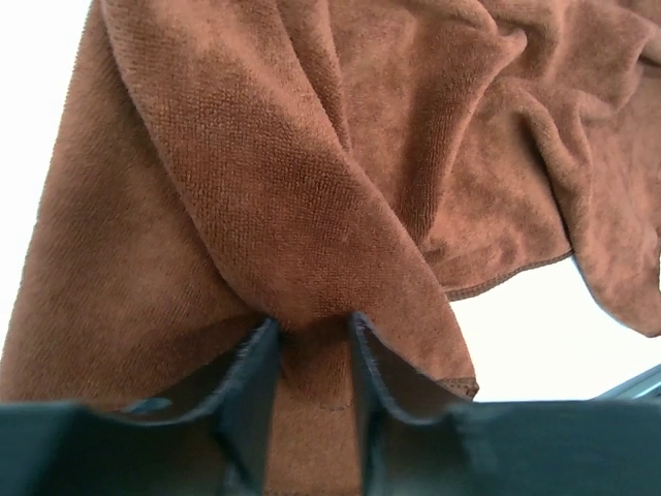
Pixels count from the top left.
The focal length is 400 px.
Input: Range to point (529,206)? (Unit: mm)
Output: It's 219 mm away.
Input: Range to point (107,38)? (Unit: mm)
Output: It's 113 mm away.
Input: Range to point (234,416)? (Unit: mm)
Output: It's 72 mm away.
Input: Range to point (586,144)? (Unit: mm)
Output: It's 209 mm away.
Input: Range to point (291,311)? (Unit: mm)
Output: It's 146 mm away.
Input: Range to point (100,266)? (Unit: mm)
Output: It's 122 mm away.
